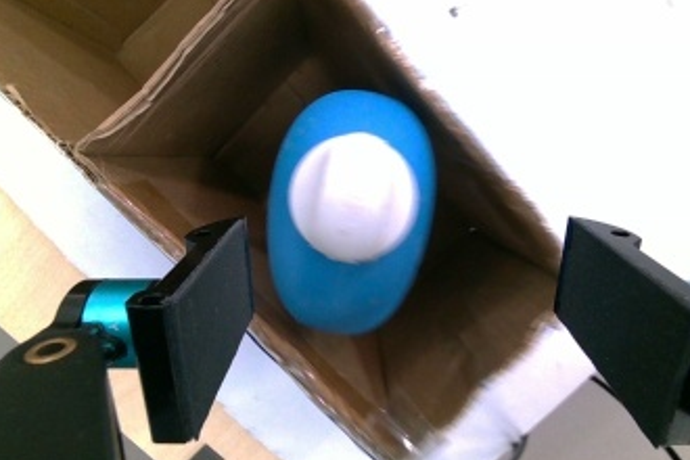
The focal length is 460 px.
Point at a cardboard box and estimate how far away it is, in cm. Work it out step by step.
Pixel: (164, 74)
Endpoints: (152, 240), (372, 20)
Size in pixels = √((372 − 152)² + (240 − 20)²) = 311 px
Physical size ≈ 9.7 cm
Distance = focal length × physical size ÷ size in pixels = 460 × 9.7 ÷ 311 = 14.3 cm
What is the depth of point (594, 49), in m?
0.305
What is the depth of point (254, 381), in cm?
33.0
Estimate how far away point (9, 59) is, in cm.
15.6
